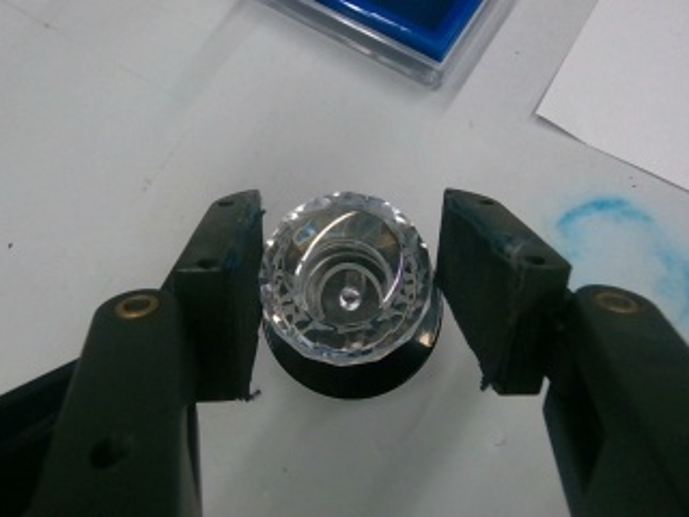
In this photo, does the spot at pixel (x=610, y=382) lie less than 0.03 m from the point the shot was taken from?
nope
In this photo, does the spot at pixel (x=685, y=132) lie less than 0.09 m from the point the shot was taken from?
nope
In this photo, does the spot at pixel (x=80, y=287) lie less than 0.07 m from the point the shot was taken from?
nope
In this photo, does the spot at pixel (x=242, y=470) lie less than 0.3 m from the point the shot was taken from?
yep
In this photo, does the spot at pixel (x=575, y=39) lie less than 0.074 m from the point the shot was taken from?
nope
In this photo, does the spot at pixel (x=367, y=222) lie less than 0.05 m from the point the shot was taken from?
nope
